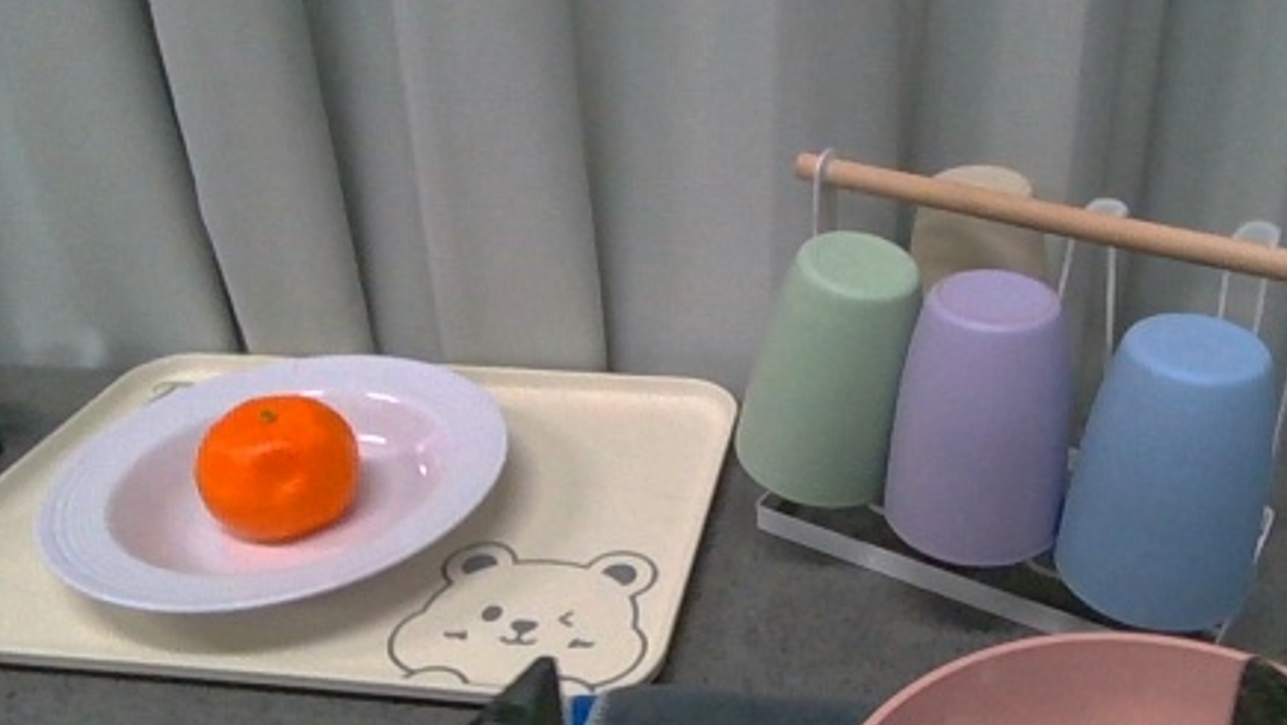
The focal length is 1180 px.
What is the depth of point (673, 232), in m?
0.685
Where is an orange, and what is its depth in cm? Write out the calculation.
Location: (276, 469)
Endpoints: (275, 395), (275, 540)
Size in the image = 540 - 395 = 145 px
Real size: about 7.2 cm
Distance from the camera = focal length * real size / size in the image = 1180 * 7.2 / 145 = 58.6 cm
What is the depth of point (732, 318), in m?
0.704
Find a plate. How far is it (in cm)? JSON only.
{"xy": [131, 537], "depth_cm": 56.2}
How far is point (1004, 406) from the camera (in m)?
0.456
